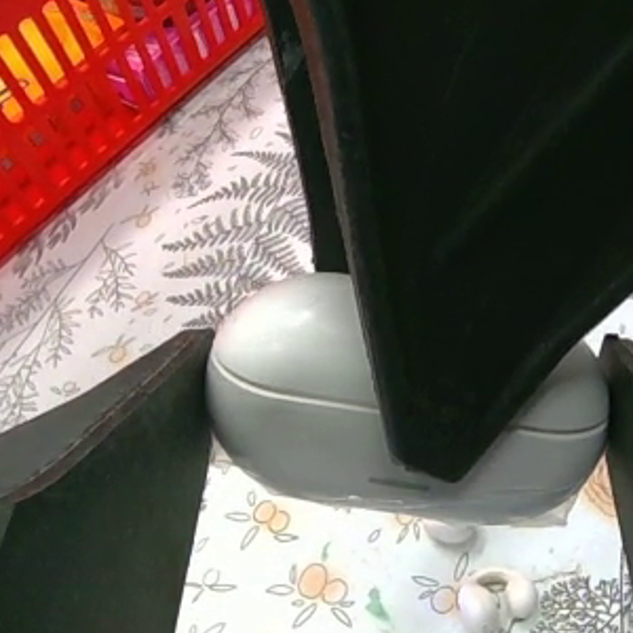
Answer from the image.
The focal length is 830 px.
**Am I right that the white earbud at (x=499, y=596) is wider than 1 cm?**
Yes

**camera to the white earbud at (x=499, y=596) distance pls
Give it in centimeters.**
Around 29.8 cm

